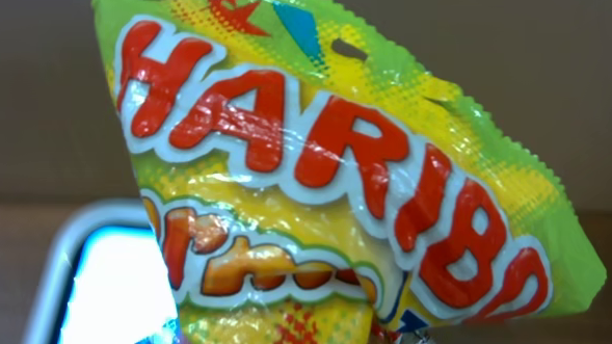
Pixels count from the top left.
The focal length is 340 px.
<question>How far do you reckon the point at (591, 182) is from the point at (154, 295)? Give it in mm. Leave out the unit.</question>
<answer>356</answer>
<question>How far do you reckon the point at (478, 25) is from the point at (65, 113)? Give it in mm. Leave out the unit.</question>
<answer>220</answer>
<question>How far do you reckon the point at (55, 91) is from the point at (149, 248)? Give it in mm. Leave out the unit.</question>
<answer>97</answer>
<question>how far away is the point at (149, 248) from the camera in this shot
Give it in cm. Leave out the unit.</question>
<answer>14.5</answer>
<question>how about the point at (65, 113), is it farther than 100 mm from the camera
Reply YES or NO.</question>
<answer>YES</answer>
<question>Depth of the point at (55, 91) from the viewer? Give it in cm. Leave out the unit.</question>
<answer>16.8</answer>
